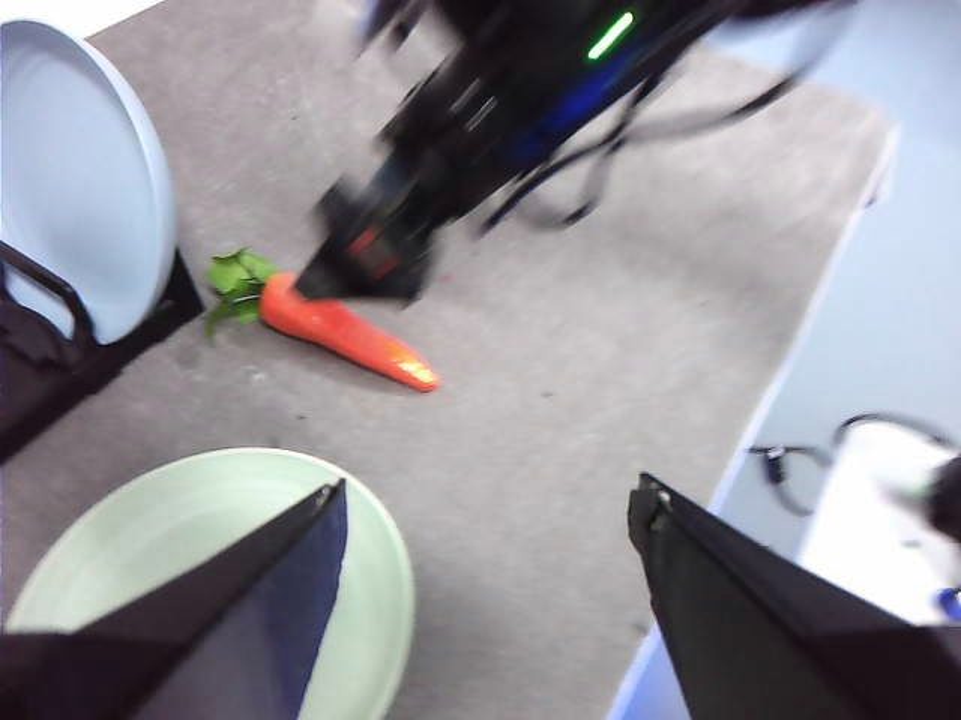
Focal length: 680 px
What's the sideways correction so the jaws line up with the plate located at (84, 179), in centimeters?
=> 26.2 to the left
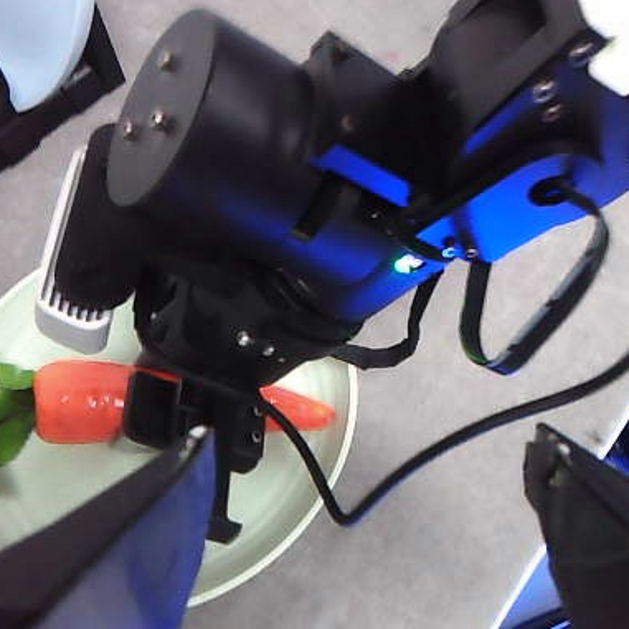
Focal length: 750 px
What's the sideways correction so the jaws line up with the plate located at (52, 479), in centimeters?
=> 15.8 to the left
